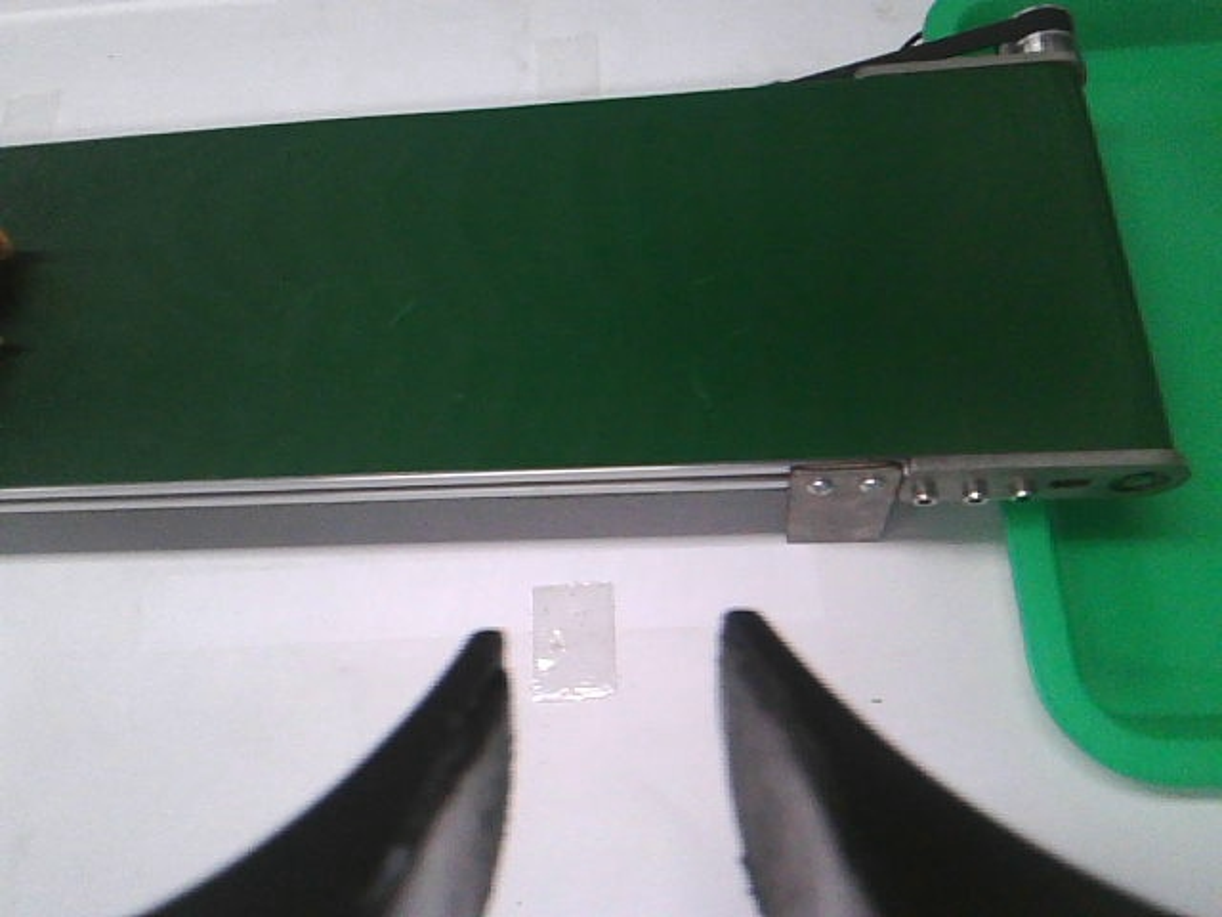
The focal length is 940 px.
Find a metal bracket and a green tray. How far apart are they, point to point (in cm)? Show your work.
Metal bracket: at (842, 501), depth ≈ 31.1 cm
Green tray: at (1117, 581), depth ≈ 32.9 cm
Gap in the image plane ≈ 10.3 cm
Depth gap = 32.9 - 31.1 = 1.8 cm
Total distance = sqrt(gap in the image plane^2 + depth gap^2) = sqrt(10.3^2 + 1.8^2) = 10.5 cm
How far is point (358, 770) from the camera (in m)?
0.081
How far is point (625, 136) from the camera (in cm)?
35.0
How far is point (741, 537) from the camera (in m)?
0.357
